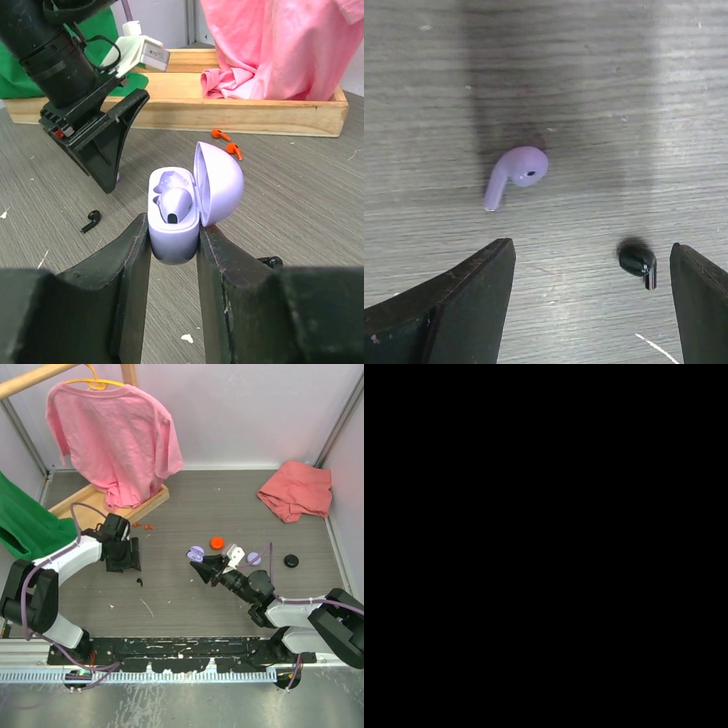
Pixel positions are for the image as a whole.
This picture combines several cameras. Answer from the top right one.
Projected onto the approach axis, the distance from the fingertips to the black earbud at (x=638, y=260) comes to 0.6 inches.
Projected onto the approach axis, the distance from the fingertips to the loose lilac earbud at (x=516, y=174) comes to 0.9 inches.
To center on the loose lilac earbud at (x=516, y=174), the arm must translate left.
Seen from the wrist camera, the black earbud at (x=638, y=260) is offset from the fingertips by 0.9 inches right.
